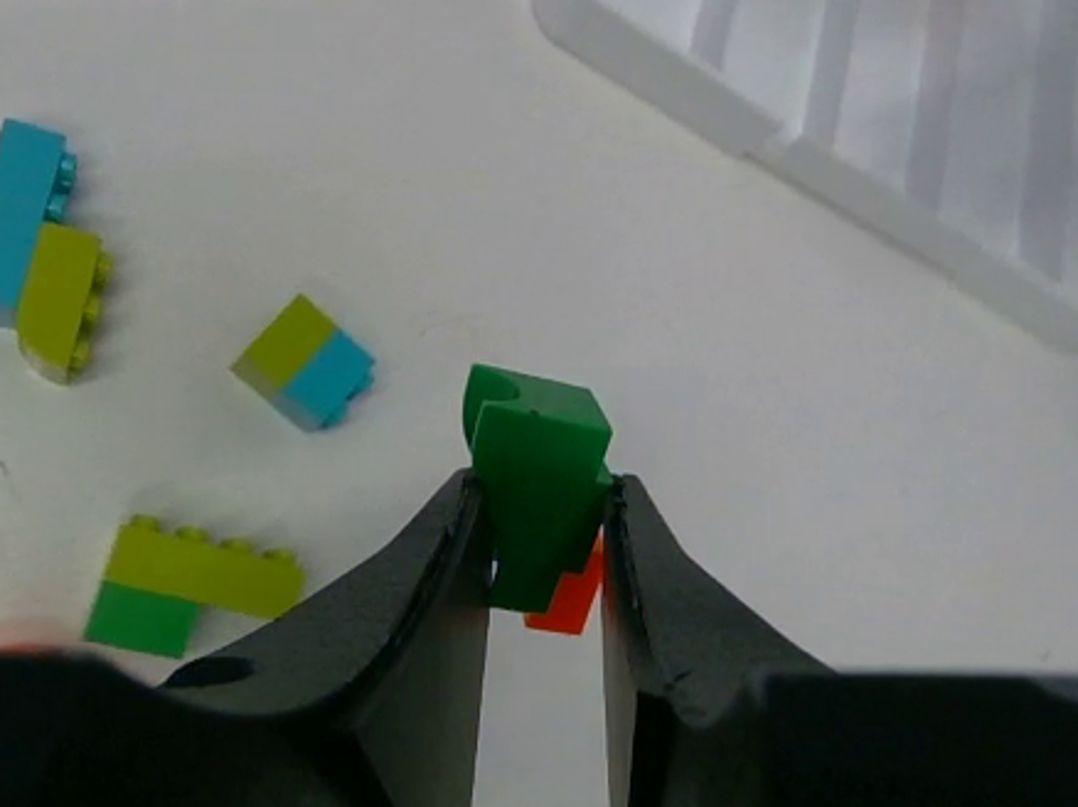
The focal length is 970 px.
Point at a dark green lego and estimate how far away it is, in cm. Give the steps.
Pixel: (535, 434)
Endpoints: (483, 488), (606, 488)
Apparent size = 606 - 483 = 123 px
Physical size ≈ 1.7 cm
Depth = focal length * physical size / apparent size = 970 * 1.7 / 123 = 13.4 cm
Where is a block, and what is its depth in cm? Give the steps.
Pixel: (60, 303)
Endpoints: (44, 374), (80, 230)
Apparent size = sqrt((80 - 44)^2 + (374 - 230)^2) = 148 px
Physical size ≈ 4.9 cm
Depth = focal length * physical size / apparent size = 970 * 4.9 / 148 = 32.1 cm
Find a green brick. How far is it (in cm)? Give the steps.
Pixel: (131, 618)
Endpoints: (92, 609), (190, 634)
Apparent size = sqrt((190 - 92)^2 + (634 - 609)^2) = 101 px
Physical size ≈ 3.1 cm
Depth = focal length * physical size / apparent size = 970 * 3.1 / 101 = 29.8 cm
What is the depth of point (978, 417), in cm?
57.3
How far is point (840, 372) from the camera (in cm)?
52.4
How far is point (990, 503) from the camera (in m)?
0.564
